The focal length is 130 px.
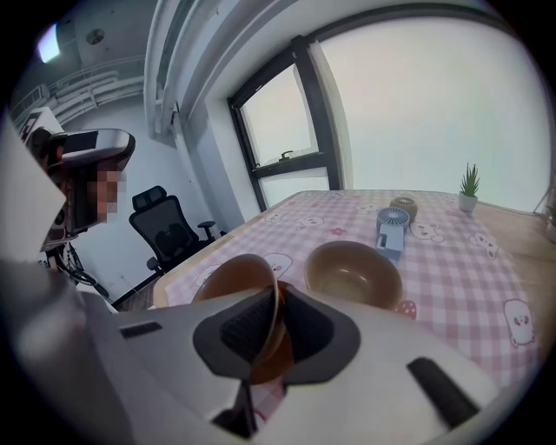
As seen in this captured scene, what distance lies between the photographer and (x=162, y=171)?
135.5 cm

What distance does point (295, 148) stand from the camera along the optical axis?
100.6cm

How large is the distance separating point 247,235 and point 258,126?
119.9 centimetres

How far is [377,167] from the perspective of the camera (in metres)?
0.681

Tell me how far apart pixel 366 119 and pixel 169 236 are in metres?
1.823

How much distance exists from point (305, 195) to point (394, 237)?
0.503m

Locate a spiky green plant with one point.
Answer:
(469,185)

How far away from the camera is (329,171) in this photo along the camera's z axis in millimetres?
817

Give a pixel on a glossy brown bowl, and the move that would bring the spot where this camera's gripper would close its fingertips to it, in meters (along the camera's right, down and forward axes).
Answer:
(233, 278), offset (-0.046, 0.009, 0.026)

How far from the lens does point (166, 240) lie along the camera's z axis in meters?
1.019

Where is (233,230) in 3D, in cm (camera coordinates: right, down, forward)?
(-18.1, 3.3, 47.8)

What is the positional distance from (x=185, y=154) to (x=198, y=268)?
1753 millimetres

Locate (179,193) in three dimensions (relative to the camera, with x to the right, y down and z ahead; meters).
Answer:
(-1.397, -0.396, 1.516)

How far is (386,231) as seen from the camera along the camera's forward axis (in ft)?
0.684

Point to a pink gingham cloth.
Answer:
[453,270]

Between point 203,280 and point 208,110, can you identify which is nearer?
point 203,280

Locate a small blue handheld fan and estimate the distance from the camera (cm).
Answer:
(393, 228), 20.6 cm

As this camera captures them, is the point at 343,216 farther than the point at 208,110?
No

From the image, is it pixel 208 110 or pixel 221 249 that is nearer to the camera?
pixel 221 249

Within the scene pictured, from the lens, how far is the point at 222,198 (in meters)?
1.543

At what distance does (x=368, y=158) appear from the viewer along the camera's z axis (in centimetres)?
69.3

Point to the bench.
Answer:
(525, 235)
